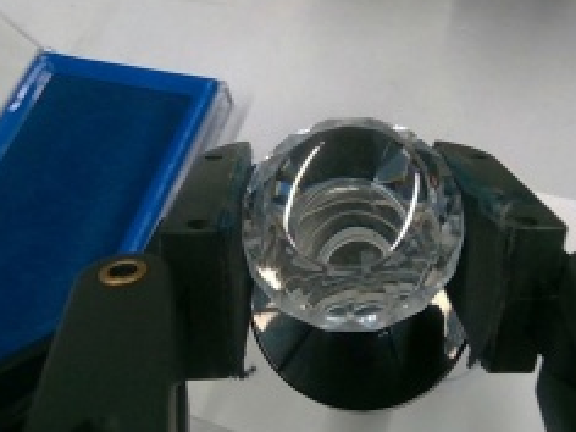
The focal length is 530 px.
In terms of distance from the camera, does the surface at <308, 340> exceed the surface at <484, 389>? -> No
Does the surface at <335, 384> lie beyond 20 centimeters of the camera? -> No
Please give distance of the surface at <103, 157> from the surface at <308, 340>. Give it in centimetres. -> 12.9 centimeters
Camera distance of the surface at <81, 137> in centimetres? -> 20.7 centimeters
